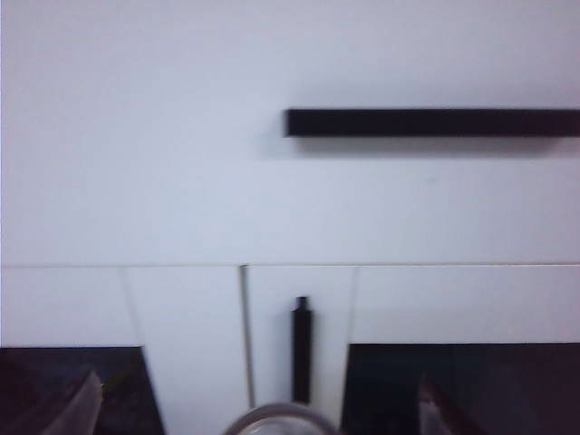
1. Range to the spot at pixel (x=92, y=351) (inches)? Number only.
11.3
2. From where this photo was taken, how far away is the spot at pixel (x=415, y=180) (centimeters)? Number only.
22.0
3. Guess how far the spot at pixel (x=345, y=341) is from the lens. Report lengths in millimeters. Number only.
283
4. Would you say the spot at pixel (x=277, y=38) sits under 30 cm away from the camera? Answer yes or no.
yes
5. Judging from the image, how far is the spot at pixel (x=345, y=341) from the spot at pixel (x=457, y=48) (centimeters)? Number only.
19.2
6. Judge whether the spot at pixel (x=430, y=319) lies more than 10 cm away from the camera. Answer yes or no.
yes
